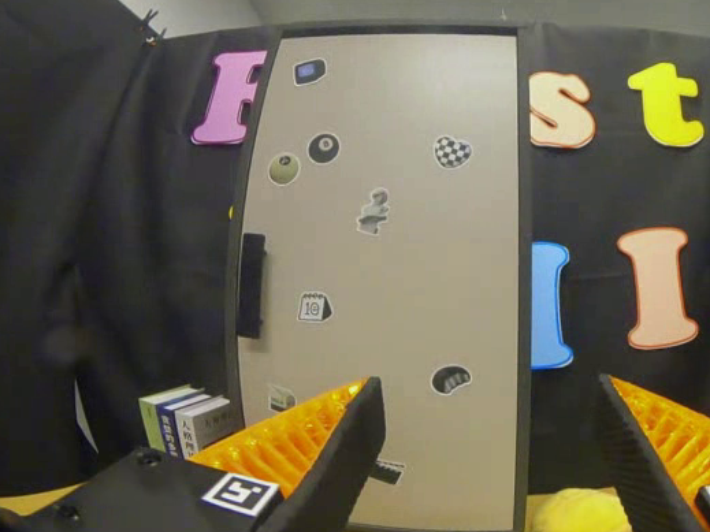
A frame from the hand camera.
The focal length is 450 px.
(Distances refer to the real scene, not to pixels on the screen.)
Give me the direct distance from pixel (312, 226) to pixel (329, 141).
12.7 cm
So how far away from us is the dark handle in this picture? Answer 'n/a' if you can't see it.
56.4 cm
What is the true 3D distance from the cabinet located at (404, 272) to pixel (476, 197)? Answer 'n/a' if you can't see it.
13.4 cm
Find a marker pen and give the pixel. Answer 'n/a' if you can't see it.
n/a
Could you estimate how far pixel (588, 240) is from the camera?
94.6 cm
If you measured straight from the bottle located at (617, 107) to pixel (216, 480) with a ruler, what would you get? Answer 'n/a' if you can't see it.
n/a
